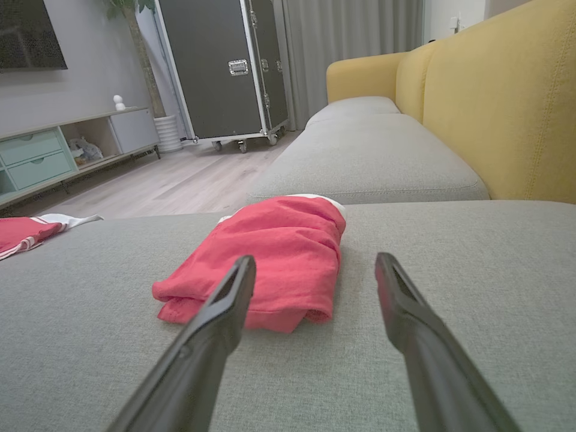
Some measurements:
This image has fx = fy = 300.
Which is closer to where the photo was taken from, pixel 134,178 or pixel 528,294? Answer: Should be pixel 528,294.
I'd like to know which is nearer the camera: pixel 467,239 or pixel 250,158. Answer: Pixel 467,239.
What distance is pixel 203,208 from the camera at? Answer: Its depth is about 5.4 ft.
